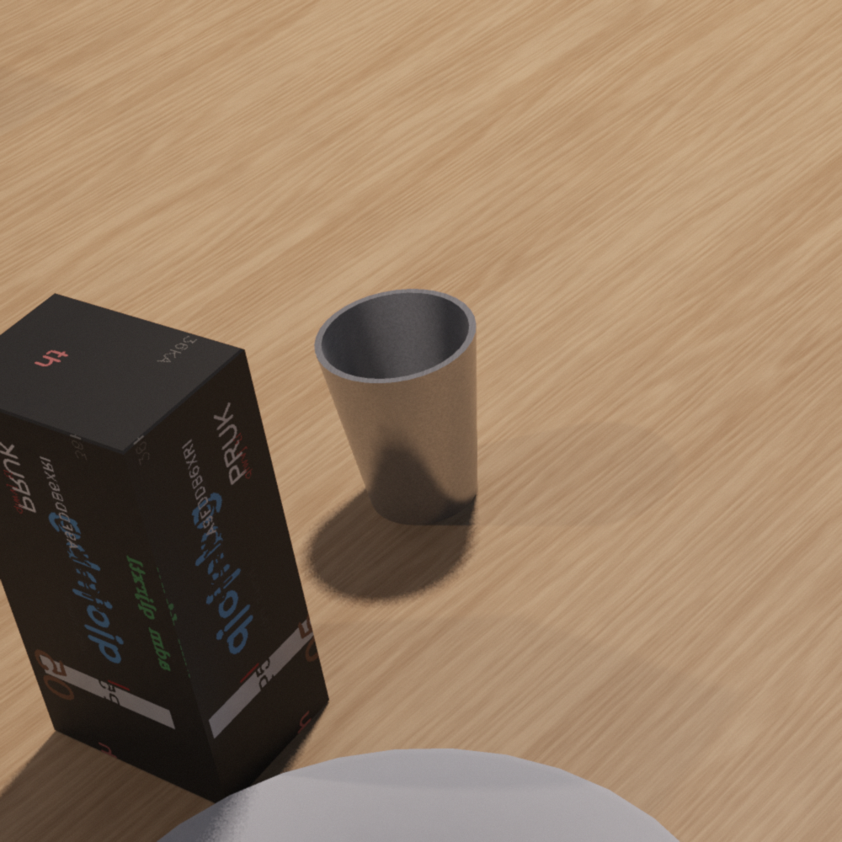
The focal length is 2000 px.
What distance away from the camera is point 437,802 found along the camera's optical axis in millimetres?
724

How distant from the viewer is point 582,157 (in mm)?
1108

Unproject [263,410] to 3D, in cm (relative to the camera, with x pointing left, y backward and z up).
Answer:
(7.5, -95.9, 0.5)

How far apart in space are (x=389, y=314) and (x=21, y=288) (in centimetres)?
29.3

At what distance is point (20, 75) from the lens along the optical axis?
1297 mm

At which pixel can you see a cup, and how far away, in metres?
(407, 414), 0.827 metres

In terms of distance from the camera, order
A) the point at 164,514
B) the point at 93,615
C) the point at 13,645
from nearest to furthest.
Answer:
the point at 164,514
the point at 93,615
the point at 13,645

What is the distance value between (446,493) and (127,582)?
0.201 m

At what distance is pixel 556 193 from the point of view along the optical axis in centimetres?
108.1

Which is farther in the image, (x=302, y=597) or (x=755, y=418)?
(x=755, y=418)

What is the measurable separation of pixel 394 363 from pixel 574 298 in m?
0.148

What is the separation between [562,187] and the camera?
108.5 cm

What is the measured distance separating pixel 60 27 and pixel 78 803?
2.361 feet

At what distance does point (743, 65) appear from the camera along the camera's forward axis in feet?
3.824

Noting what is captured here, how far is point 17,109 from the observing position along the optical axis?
1.259 meters

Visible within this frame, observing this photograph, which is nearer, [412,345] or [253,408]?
[253,408]

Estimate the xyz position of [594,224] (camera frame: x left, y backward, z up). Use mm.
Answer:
(-91, -1050, 103)

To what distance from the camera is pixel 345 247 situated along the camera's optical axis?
42.01 inches
